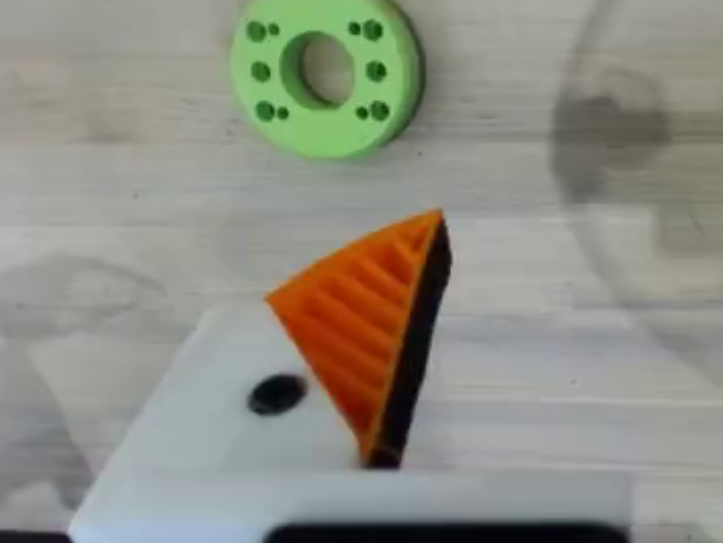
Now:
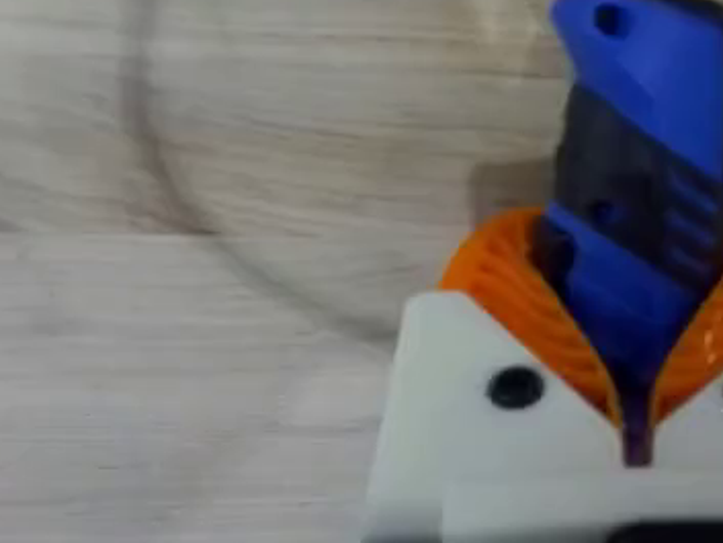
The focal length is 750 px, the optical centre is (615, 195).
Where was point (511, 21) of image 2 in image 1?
out of view
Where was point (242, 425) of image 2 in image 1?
out of view
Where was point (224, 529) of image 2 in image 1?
[708, 77]
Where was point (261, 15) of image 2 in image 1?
out of view
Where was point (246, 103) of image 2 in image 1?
out of view
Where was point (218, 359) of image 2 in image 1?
out of view
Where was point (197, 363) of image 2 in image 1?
out of view
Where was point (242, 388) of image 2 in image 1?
out of view
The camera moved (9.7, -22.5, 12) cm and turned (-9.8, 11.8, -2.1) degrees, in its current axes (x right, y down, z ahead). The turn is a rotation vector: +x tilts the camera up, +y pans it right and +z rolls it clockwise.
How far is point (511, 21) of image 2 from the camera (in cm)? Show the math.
Same point in image 1: out of view, so can't triangulate
Depth ~ 18.3 cm
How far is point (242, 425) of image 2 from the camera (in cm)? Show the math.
Same point in image 1: out of view, so can't triangulate
Depth ~ 22.0 cm
